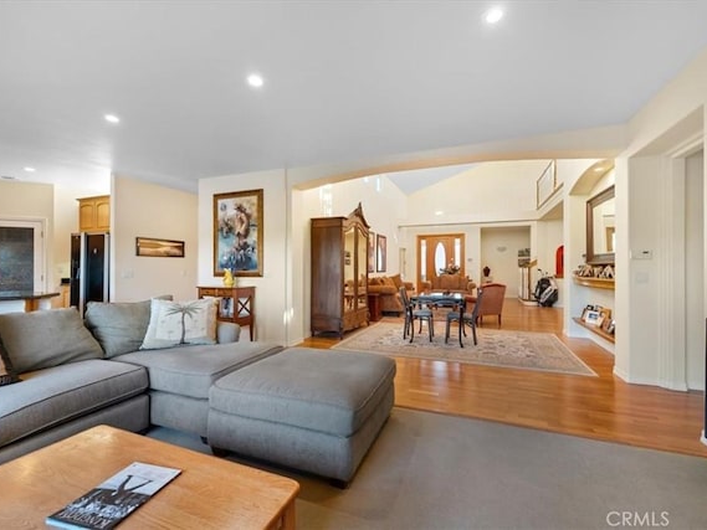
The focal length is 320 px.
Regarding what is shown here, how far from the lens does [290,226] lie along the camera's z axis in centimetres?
471

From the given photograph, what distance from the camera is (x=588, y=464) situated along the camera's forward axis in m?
1.86

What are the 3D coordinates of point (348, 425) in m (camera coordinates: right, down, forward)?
(-0.02, 0.84, 1.67)

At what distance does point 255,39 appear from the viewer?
2.06 meters

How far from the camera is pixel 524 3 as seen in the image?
1.74 m

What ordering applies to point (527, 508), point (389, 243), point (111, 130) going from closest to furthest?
1. point (527, 508)
2. point (111, 130)
3. point (389, 243)

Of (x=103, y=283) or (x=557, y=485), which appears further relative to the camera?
(x=103, y=283)

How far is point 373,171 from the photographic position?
171 inches

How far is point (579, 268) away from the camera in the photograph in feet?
17.4

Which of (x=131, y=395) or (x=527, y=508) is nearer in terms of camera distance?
(x=527, y=508)

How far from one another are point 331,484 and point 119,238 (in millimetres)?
5022

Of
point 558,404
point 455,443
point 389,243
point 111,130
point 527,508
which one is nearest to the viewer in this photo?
point 527,508

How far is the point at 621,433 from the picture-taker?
7.20 ft

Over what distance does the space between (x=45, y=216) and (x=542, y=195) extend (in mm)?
11330

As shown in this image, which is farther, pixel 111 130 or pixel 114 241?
pixel 114 241

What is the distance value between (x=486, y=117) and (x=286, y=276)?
3.26 metres

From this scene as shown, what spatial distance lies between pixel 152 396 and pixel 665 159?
4849 millimetres

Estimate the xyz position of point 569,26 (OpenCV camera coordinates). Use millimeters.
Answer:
(1312, -1446, 1901)

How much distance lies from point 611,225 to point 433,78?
3654 millimetres

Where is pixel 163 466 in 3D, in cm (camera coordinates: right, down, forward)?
(-72, 77, 122)

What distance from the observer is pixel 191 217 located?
6.34 meters

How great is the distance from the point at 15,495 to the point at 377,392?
5.23 ft

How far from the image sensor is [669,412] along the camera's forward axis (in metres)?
2.48
